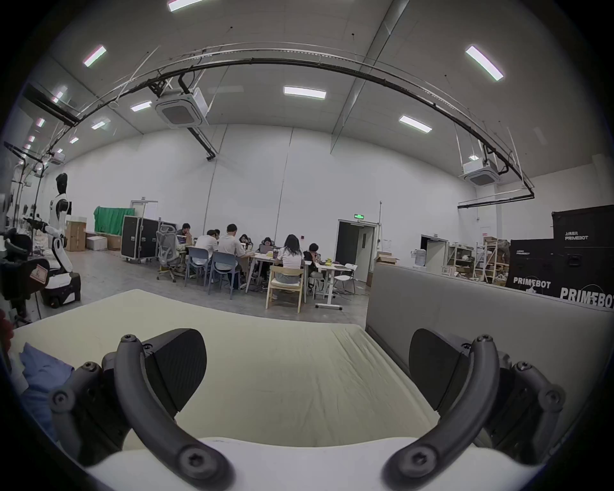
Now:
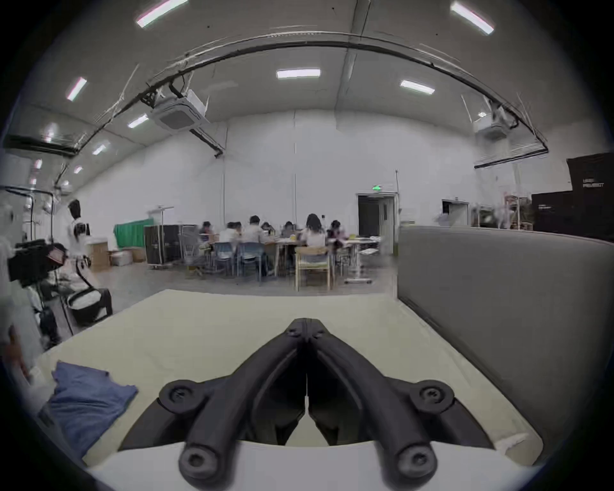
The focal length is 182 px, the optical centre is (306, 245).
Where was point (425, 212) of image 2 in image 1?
[403, 244]
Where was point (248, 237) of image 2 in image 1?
[224, 248]
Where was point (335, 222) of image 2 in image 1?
[313, 245]
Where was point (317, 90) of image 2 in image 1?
[319, 112]
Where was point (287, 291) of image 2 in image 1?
[256, 309]
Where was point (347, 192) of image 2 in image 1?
[330, 218]
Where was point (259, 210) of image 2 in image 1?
[239, 220]
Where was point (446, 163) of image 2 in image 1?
[431, 200]
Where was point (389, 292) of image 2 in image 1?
[358, 321]
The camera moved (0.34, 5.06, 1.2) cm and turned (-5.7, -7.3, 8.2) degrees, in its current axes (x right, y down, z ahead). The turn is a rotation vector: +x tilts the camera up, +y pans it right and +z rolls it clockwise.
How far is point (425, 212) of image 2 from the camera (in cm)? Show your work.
Match in image 1: (403, 244)
Lens distortion: too large to triangulate
Depth ≈ 604.0 cm
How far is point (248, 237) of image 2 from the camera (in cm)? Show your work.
Match in image 1: (224, 248)
Lens distortion: small
Corrected for the turn = (224, 248) rotated by (5.7, 7.3, -8.2) degrees = (250, 240)
Shift in y = 240 - 237 = 3 px, too small to triangulate
Depth ≈ 317.2 cm
